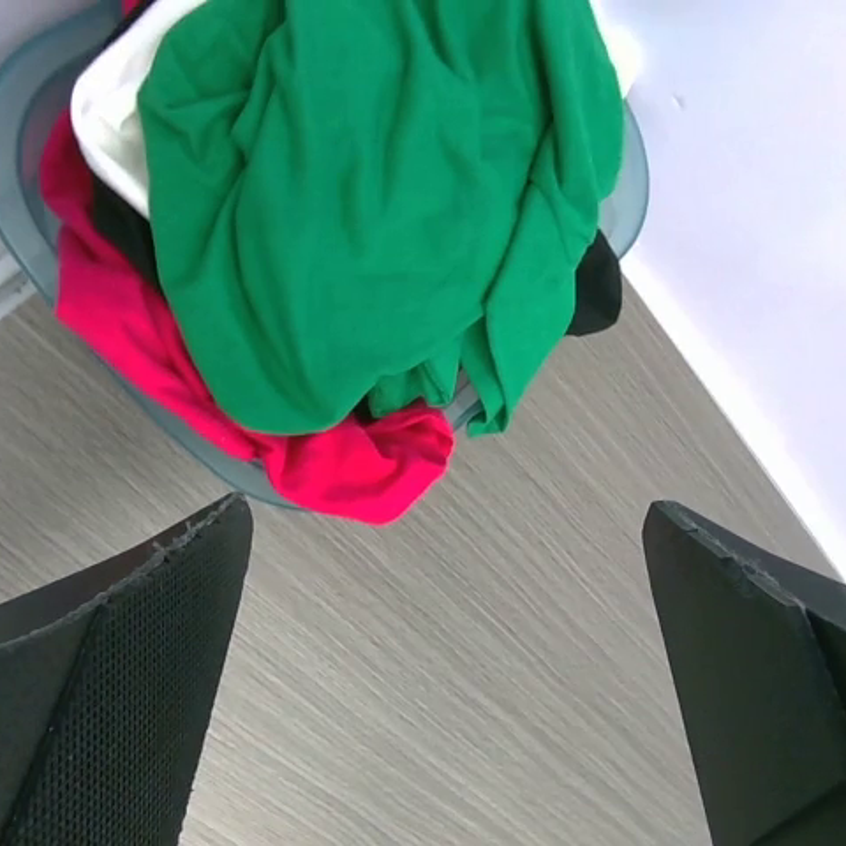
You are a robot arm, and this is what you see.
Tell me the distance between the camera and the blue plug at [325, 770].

no blue plug visible

what sideways move puts the gripper in line with the basket at [6, 164]?

left by 188 mm

